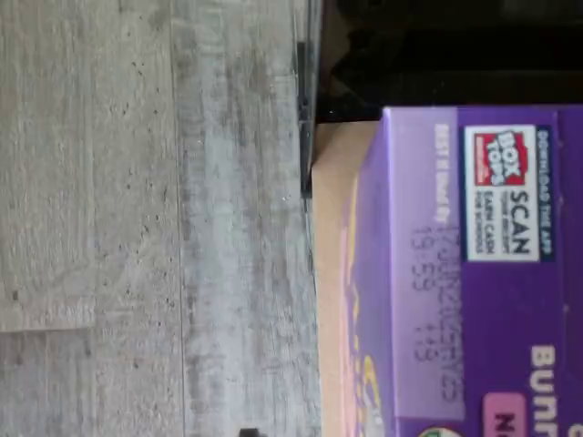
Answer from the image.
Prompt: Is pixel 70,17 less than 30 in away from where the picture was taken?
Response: Yes

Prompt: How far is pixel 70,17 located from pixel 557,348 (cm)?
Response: 39.2

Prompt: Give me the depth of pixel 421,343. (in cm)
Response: 9.9

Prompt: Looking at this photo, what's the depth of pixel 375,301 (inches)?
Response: 4.8

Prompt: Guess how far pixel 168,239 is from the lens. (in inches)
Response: 14.7

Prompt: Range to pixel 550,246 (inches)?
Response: 3.9

